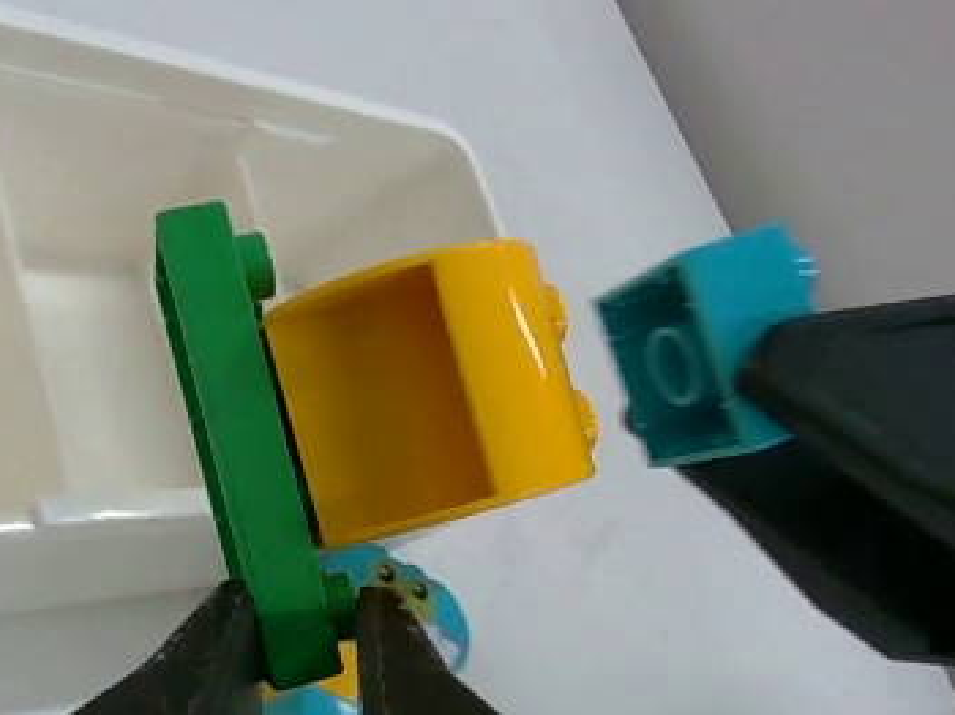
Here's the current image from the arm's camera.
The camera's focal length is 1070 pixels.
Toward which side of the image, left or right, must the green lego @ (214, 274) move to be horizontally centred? right
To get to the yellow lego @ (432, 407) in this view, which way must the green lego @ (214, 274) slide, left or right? right
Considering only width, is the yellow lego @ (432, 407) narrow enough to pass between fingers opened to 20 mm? no
